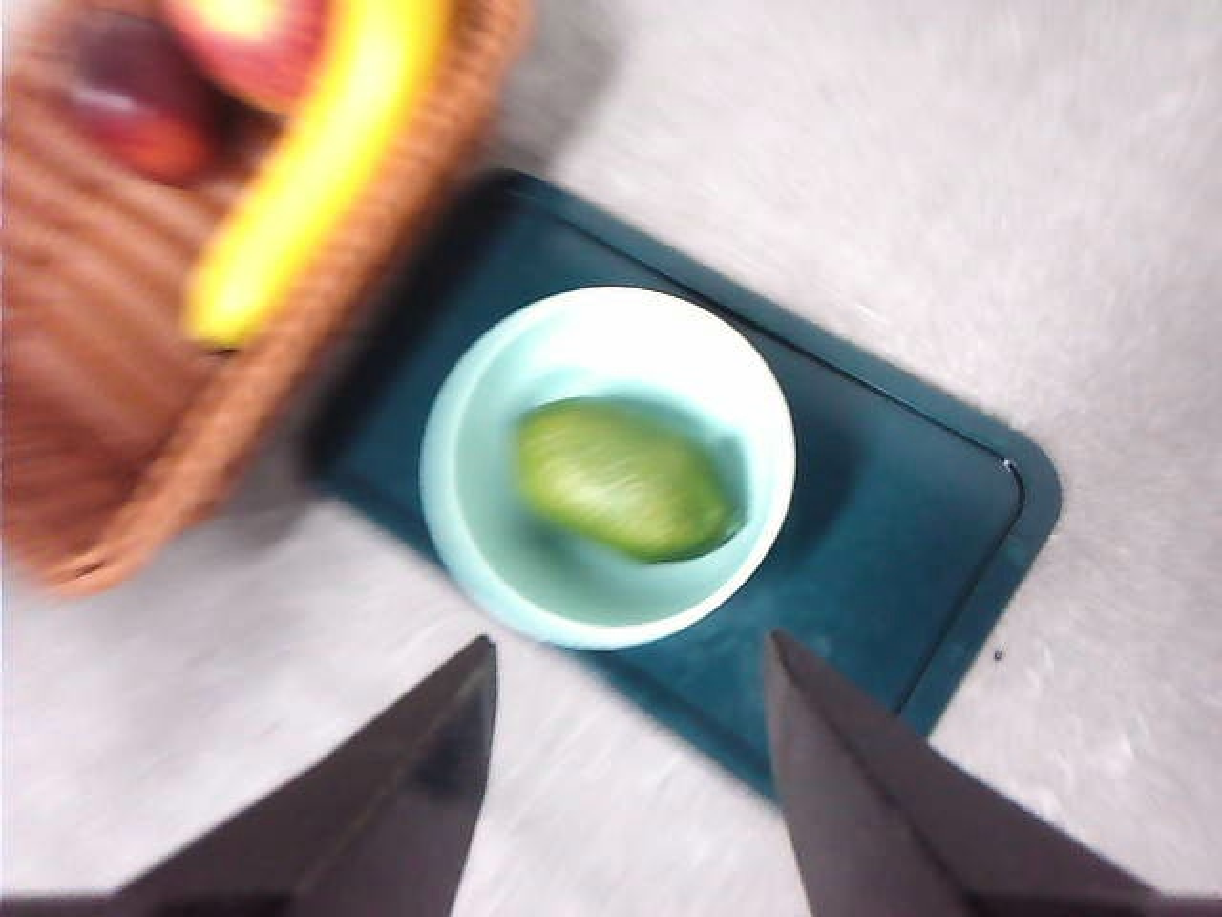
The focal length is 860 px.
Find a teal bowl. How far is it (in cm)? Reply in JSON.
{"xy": [573, 595], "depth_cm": 29.9}
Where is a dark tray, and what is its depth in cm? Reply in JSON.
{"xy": [915, 554], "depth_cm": 31.3}
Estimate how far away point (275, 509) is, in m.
0.363
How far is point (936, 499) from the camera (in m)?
0.315
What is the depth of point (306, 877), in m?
0.068
